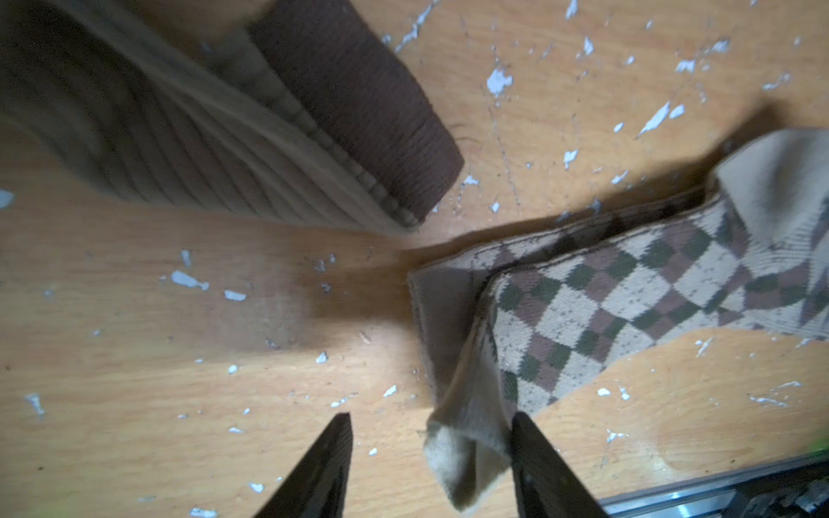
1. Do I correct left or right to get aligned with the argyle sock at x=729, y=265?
Right.
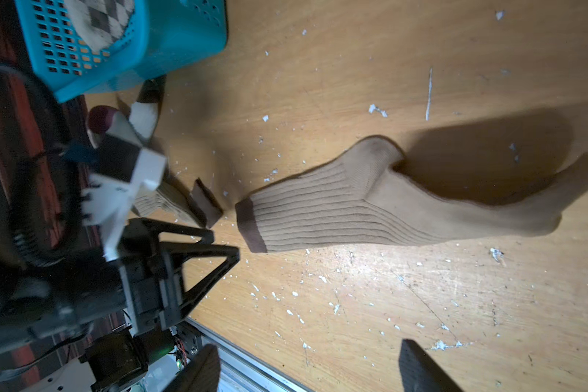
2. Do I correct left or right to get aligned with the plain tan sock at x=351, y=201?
Right.
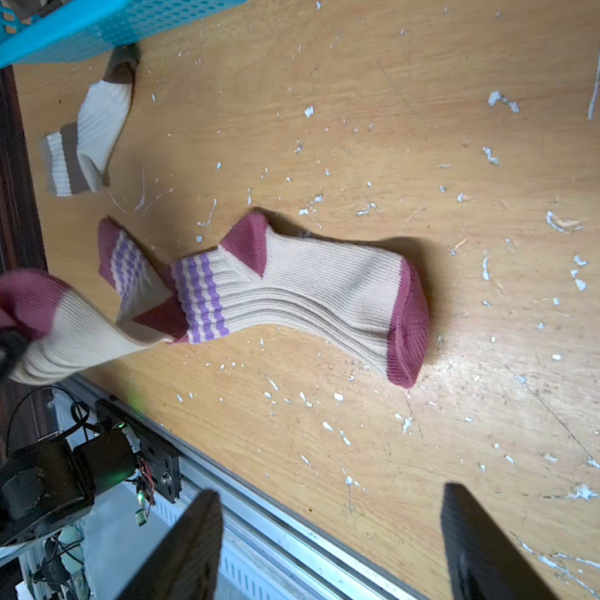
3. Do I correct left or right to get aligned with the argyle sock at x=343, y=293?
Right.
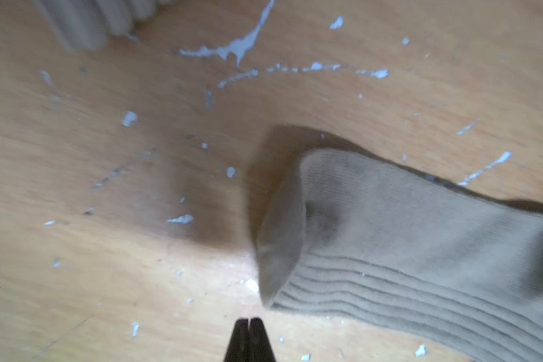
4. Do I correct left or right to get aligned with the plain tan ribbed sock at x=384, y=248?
Right.
